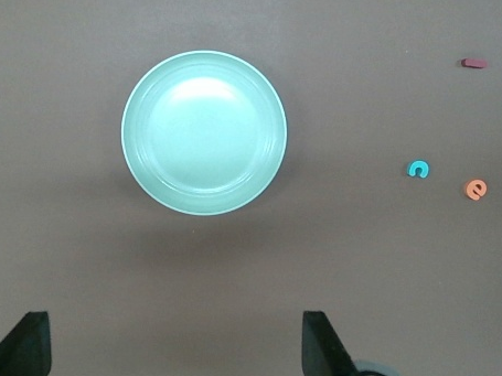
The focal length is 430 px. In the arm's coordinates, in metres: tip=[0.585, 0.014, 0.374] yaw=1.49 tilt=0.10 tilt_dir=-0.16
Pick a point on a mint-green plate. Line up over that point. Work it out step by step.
Mint-green plate: at (204, 121)
Where the gripper would land: (198, 154)
Offset right in the image ≈ 0.009 m
Offset up in the image ≈ 0.040 m
Image right, in the arm's axes = (cos(yaw), sin(yaw)) = (cos(1.49), sin(1.49)) = (0.081, 0.997)
Image up, in the arm's axes = (-sin(yaw), cos(yaw)) = (-0.997, 0.081)
Move = offset right × image right + offset up × image up = 0.009 × (0.081, 0.997) + 0.040 × (-0.997, 0.081) = (-0.039, 0.012) m
New position = tip + move = (0.585, 0.014) + (-0.039, 0.012) = (0.546, 0.026) m
Length of the move = √((-0.039)² + 0.012²) = 0.041 m
Lined up before moving (within 0.02 m)? 0.041 ≥ 0.02, so no
